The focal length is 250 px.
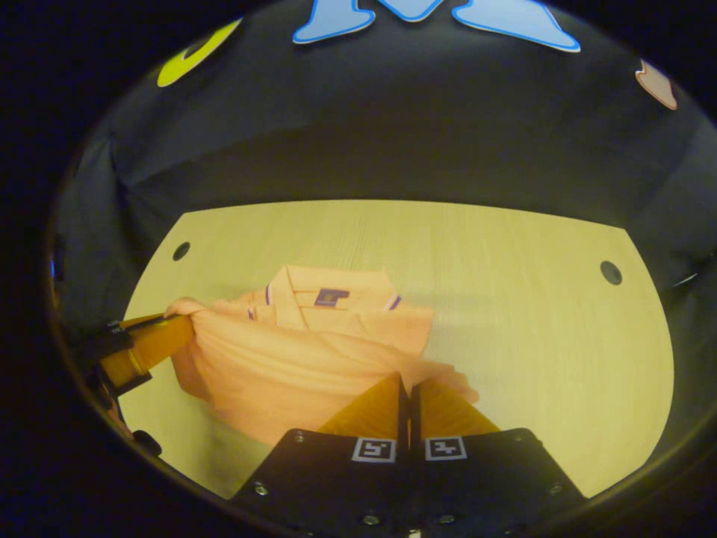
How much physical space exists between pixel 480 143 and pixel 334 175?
244 mm

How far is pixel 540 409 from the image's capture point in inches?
6.62

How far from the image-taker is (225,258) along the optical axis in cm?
39.7

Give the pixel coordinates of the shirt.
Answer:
(302, 359)

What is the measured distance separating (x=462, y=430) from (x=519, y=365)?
214 mm

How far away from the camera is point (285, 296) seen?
1.033ft

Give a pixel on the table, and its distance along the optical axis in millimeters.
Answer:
[526,314], 254 millimeters

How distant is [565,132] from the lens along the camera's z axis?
194mm

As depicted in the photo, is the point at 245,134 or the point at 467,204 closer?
the point at 245,134

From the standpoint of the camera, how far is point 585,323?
0.218 m

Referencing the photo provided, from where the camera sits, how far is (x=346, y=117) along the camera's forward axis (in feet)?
0.910

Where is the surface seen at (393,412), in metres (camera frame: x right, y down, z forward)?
(0.013, 0.073, 0.090)

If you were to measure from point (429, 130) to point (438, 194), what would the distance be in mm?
144

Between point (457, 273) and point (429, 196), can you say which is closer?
point (457, 273)

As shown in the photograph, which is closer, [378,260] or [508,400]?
[508,400]

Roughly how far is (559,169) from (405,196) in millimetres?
283

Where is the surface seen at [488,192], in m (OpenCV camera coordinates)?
(0.221, -0.156, 0.354)

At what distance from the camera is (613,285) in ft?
0.778

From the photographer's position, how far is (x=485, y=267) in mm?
315
